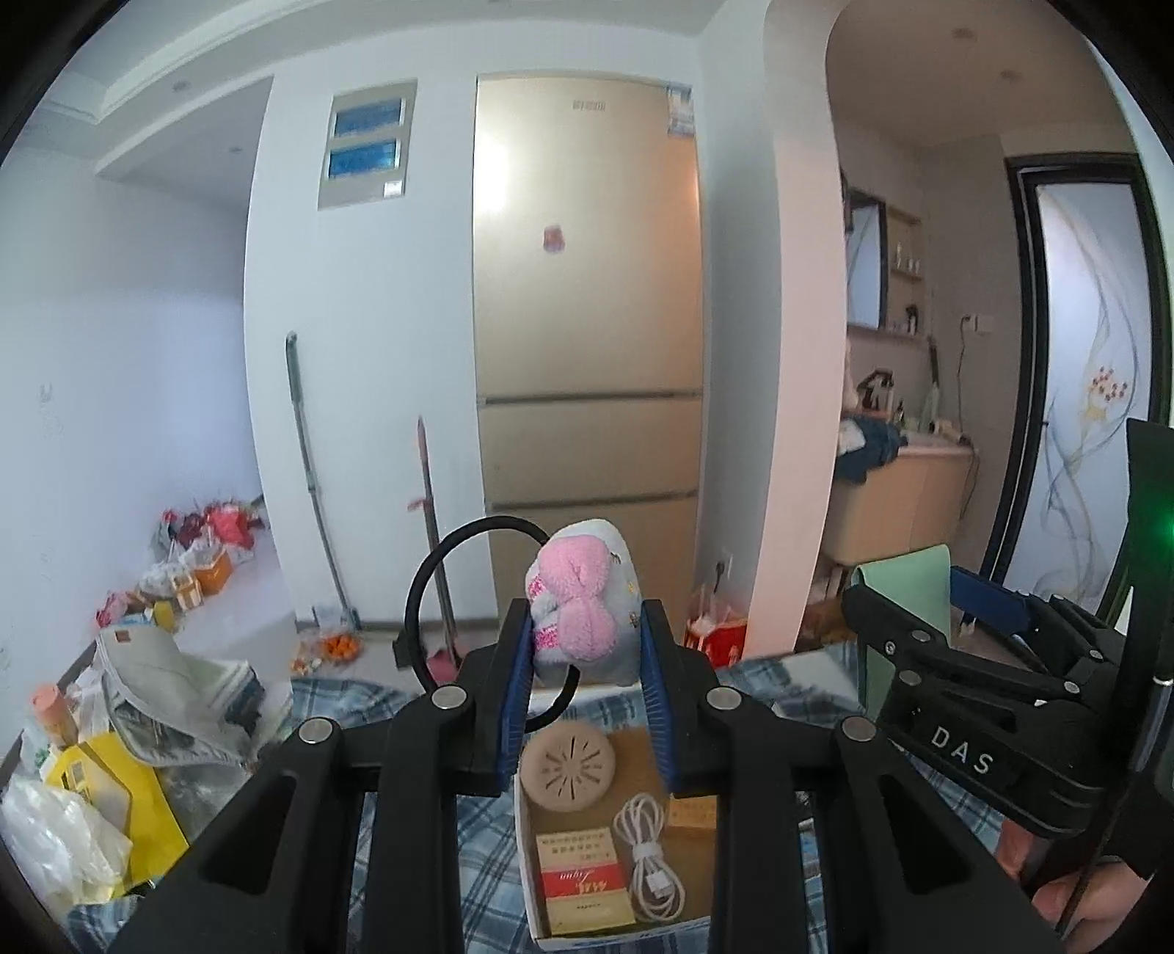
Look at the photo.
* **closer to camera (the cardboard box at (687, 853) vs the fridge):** the cardboard box
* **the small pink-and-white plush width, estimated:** 1.1 inches
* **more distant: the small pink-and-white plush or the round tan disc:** the round tan disc
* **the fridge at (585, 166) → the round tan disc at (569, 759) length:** 41.4 inches
